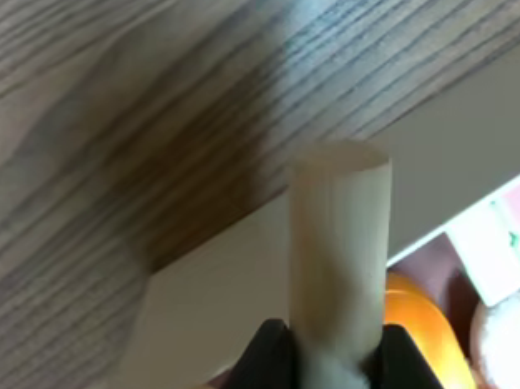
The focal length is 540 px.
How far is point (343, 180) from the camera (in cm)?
7.8
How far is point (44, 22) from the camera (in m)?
0.199
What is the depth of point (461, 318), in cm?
24.9
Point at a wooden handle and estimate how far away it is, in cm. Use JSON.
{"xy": [341, 170], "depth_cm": 7.8}
